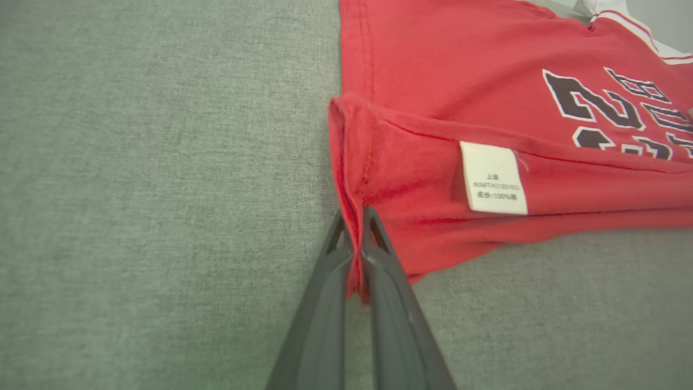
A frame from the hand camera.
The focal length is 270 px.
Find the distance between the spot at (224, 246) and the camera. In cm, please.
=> 9.4
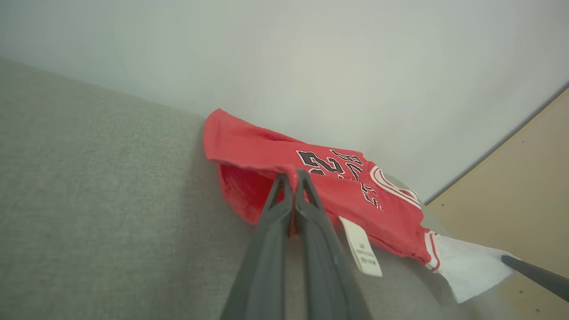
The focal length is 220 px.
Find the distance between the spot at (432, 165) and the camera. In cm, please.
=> 98.9
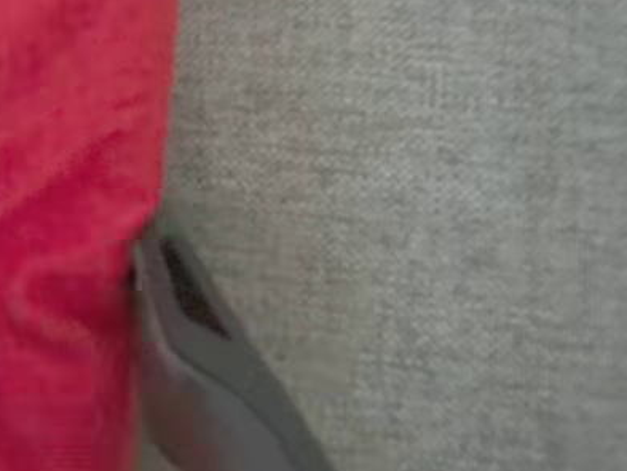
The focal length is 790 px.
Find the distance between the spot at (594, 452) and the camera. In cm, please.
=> 10.6
